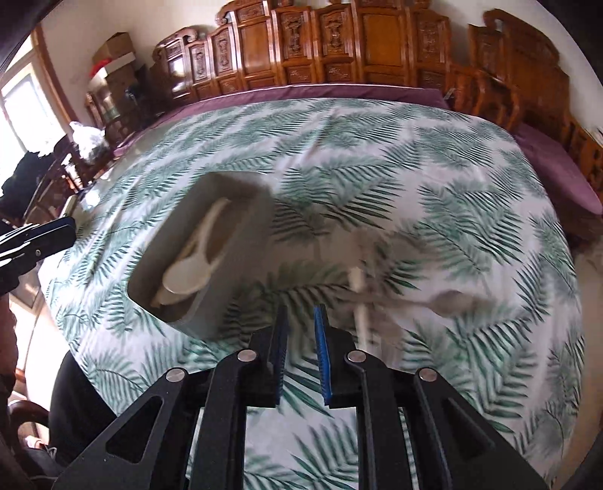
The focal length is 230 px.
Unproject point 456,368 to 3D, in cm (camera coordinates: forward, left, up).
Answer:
(16.3, -14.7, -10.7)

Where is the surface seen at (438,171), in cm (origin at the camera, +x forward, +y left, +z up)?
(30.8, -22.2, 13.3)

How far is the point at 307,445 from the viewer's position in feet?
0.499

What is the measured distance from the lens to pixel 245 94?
1.062m

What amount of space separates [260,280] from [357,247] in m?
0.114

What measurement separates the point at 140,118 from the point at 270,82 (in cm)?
106.1

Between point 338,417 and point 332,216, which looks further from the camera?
point 332,216

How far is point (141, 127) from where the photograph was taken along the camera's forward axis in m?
1.269

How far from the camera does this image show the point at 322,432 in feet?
0.518

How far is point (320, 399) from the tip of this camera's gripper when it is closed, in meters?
0.104

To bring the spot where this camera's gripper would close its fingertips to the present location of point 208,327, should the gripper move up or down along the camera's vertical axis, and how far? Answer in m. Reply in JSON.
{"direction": "down", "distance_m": 0.037}

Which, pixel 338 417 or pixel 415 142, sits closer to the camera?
pixel 338 417

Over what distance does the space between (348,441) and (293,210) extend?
0.274m

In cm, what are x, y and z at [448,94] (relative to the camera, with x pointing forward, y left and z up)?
(70.7, -67.5, 72.9)

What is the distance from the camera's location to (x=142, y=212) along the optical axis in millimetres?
386

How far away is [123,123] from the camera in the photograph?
3.796 ft

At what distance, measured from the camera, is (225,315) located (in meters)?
0.236

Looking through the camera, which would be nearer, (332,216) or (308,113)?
(332,216)

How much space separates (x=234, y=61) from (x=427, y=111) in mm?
1240

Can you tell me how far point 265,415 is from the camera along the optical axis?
173mm

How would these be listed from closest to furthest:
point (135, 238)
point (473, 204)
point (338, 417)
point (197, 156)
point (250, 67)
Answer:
point (338, 417) < point (473, 204) < point (135, 238) < point (197, 156) < point (250, 67)

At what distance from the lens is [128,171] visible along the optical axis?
551 millimetres

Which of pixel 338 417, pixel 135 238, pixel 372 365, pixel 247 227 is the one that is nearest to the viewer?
pixel 372 365

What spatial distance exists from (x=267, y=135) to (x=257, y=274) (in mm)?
335

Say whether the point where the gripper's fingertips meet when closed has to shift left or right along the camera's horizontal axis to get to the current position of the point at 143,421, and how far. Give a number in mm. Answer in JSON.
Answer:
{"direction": "left", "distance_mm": 49}

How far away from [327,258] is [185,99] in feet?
5.857

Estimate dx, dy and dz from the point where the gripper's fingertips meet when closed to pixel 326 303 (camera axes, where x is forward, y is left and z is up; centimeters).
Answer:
(9.8, -2.5, -1.2)
